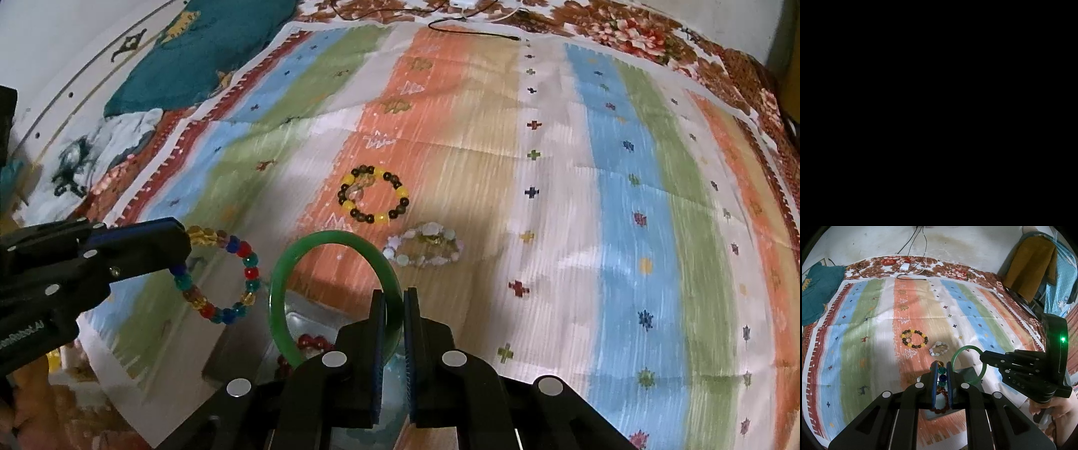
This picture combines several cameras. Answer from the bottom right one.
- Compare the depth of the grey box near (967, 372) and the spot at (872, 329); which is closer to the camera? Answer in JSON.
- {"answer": "grey box near (967, 372)"}
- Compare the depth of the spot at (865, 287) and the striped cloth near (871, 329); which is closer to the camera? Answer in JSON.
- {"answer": "striped cloth near (871, 329)"}
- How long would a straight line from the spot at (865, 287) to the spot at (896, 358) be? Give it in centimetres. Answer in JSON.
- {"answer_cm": 48.7}
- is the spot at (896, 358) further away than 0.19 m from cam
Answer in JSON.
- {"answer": true}
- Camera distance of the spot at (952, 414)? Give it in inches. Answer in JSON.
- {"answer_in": 8.5}
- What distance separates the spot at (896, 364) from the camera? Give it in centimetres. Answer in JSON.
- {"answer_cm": 26.0}
